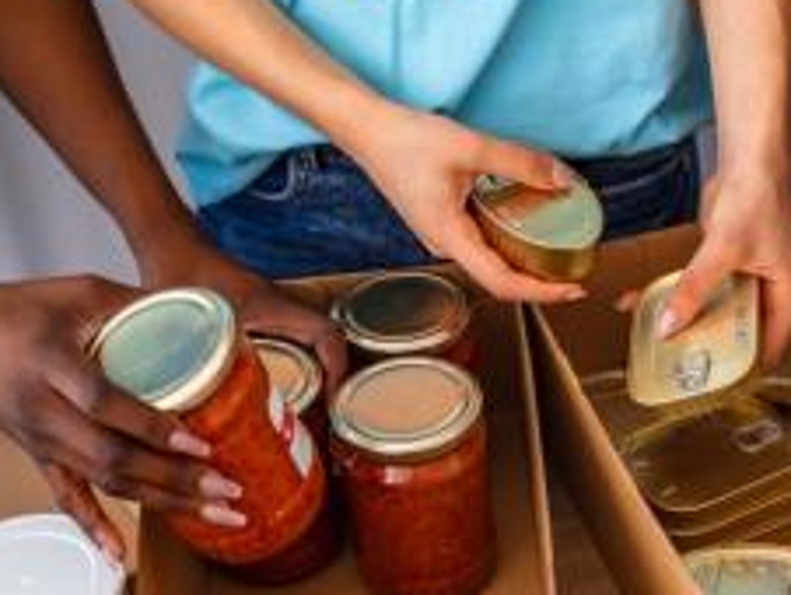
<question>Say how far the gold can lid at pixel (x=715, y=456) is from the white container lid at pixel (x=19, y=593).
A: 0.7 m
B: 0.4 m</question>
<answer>B</answer>
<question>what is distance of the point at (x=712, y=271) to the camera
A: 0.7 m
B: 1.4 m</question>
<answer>B</answer>
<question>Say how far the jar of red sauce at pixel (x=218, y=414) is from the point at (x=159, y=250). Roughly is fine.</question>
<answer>0.3 m</answer>
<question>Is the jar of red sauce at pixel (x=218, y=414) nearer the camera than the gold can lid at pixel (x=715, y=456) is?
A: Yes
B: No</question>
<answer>A</answer>
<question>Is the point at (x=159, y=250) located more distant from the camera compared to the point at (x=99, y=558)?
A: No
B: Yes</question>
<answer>B</answer>
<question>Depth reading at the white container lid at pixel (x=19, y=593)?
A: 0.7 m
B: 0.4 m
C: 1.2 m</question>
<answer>C</answer>
